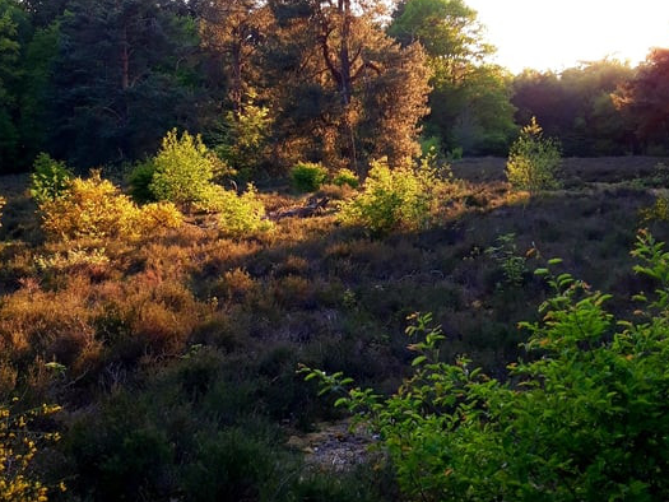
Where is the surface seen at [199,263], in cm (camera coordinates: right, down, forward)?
(-215, 20, 1086)

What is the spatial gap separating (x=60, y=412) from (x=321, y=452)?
2.03 metres

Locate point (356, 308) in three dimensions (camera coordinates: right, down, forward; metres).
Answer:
(0.27, 0.72, 8.30)

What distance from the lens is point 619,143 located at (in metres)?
46.3

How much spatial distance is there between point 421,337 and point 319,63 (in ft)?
66.7

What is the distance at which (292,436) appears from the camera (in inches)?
216

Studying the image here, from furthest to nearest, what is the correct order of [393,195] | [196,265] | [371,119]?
[371,119]
[393,195]
[196,265]

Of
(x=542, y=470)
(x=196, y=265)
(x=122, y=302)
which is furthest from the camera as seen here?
(x=196, y=265)

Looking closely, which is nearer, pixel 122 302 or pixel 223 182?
pixel 122 302

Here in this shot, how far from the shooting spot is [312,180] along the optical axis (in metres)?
25.0

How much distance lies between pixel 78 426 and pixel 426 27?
158ft

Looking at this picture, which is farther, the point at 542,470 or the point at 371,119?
the point at 371,119

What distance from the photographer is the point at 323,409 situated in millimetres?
5885

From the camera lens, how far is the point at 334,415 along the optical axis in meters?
5.88

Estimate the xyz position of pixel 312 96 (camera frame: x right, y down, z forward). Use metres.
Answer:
(-0.78, -5.70, 24.99)

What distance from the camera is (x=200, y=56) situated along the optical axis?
38765 mm

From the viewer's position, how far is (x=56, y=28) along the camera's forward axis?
45.9m

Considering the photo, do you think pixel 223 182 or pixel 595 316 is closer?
pixel 595 316

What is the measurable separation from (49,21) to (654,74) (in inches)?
1634

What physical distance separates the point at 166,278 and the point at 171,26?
33342 millimetres

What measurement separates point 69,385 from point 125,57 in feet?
120

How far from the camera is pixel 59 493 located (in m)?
4.15

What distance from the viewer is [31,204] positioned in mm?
20331
